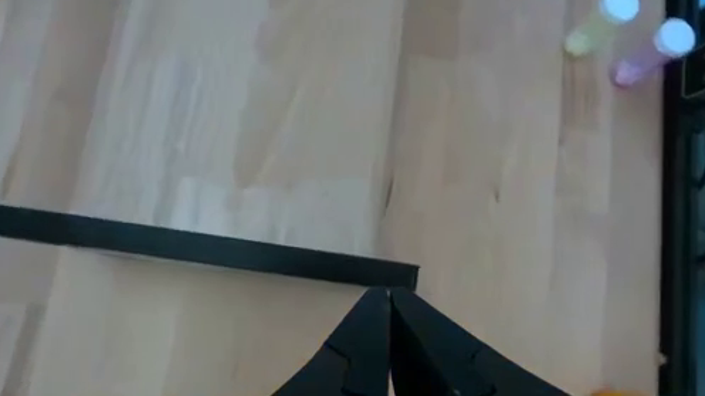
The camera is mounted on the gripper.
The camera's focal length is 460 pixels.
Measured at the fingertips, my distance to the small bottle located at (673,41) is 36.4 cm.
